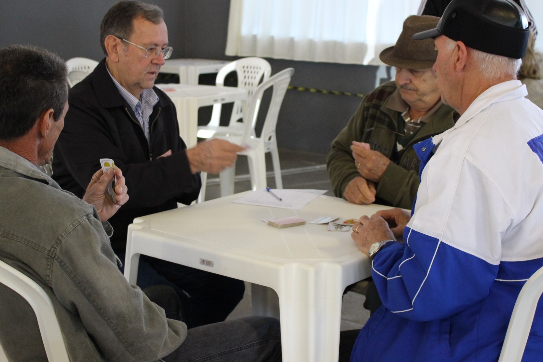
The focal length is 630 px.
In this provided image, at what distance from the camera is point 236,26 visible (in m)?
6.51

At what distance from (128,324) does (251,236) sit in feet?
1.86

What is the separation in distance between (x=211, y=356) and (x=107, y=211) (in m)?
0.51

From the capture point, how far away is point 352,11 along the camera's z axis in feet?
18.7

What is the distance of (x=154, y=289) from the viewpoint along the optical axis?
170 centimetres

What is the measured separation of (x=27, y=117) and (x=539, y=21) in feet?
14.8

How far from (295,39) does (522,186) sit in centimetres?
515

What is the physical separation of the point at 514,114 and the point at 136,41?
1.35m

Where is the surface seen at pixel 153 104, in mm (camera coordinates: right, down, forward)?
(-424, -277, 2266)

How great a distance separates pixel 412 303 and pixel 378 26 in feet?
15.1

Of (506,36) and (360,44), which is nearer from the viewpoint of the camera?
(506,36)

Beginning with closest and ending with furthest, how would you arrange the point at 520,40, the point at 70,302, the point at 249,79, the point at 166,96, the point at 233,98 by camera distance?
the point at 70,302 → the point at 520,40 → the point at 166,96 → the point at 233,98 → the point at 249,79

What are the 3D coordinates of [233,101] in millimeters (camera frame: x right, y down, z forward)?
(-261, -553, 4362)

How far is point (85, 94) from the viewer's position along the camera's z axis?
2.06 meters

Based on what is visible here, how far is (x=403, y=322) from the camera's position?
141cm

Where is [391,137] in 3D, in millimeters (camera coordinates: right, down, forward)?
(420, -153, 2212)

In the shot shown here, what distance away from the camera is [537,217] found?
124cm

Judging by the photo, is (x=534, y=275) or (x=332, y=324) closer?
(x=534, y=275)

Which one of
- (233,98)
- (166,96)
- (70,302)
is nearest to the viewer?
(70,302)

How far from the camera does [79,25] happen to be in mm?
5865

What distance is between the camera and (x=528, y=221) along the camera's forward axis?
4.06ft

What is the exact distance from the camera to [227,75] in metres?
6.86

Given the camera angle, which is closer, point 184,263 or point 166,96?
point 184,263
